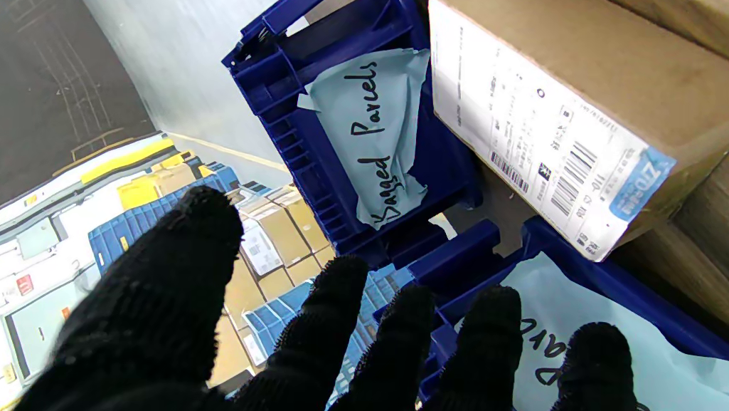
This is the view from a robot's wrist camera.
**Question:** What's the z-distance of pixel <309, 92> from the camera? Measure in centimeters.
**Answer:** 27

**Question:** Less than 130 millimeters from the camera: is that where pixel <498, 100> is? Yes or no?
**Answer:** no

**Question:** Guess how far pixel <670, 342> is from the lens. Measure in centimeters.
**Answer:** 19

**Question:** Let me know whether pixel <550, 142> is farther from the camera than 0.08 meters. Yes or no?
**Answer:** yes

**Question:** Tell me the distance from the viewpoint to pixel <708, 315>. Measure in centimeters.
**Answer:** 19

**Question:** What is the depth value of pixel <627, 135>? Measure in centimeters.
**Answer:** 13

